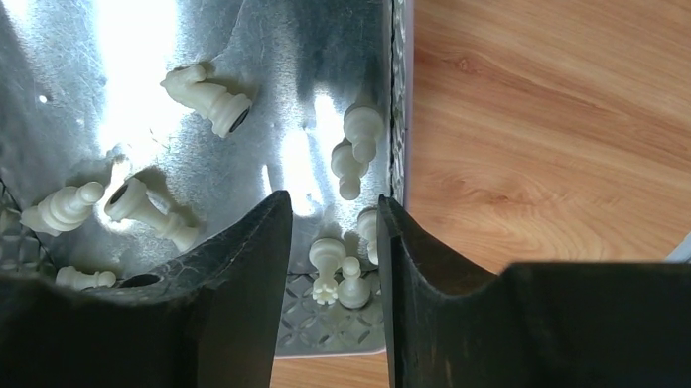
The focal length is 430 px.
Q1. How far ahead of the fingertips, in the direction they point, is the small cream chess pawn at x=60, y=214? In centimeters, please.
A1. 1.1 cm ahead.

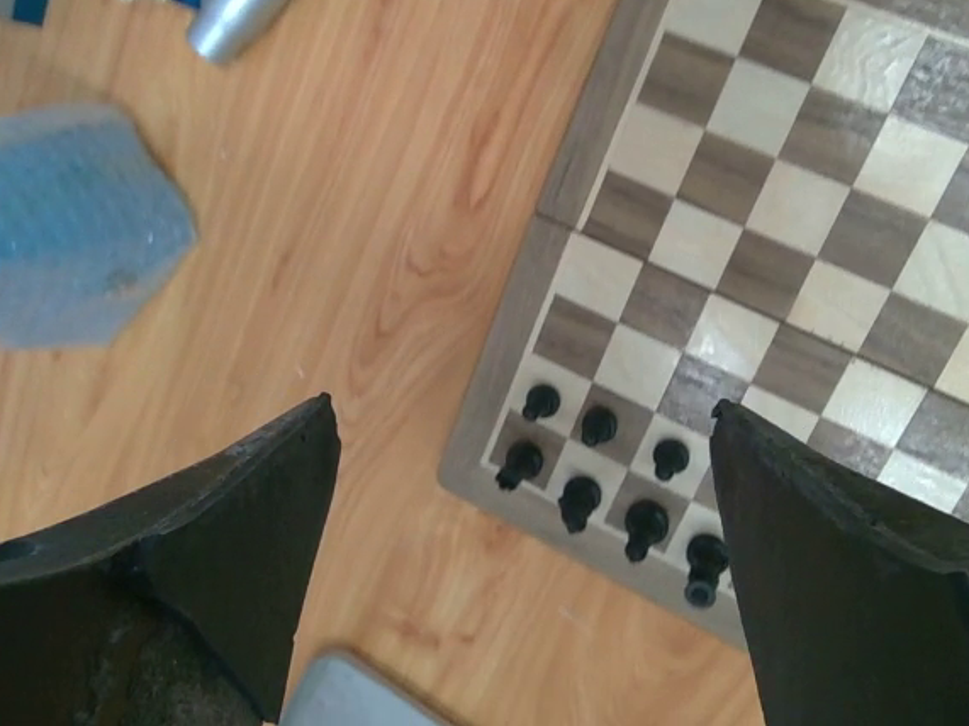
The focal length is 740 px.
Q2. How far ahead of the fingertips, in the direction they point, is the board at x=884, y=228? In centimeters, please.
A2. 12.8 cm ahead.

